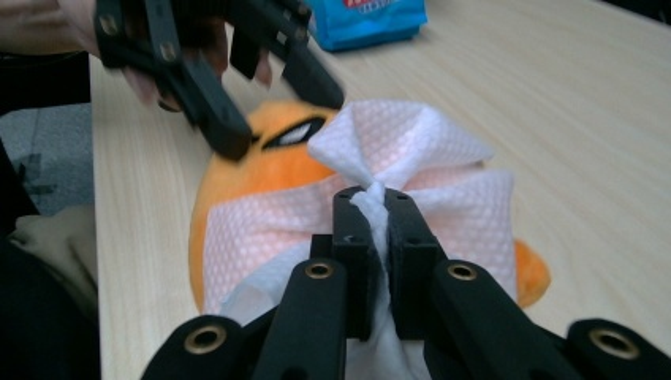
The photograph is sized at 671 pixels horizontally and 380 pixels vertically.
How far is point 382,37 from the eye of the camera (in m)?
0.358

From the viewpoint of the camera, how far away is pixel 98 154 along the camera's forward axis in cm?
26.4

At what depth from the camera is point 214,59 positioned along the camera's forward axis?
0.203m

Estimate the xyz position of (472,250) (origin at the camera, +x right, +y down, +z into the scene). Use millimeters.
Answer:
(47, 21, 118)

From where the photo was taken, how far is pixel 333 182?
0.412ft

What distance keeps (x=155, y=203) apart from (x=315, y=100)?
0.138 meters

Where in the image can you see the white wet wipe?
(412, 143)

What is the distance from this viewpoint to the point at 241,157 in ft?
0.445

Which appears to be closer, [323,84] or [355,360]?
[355,360]

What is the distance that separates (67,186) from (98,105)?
3.472 ft

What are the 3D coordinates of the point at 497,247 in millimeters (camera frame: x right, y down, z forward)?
(56, 20, 119)

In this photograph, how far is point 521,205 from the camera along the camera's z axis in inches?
8.91

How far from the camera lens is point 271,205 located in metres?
0.120

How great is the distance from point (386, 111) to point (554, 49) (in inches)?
13.05

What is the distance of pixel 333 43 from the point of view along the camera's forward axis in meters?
0.345

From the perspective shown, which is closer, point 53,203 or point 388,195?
point 388,195

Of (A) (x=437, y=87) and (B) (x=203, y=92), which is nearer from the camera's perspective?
(B) (x=203, y=92)

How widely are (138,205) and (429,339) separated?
221 mm
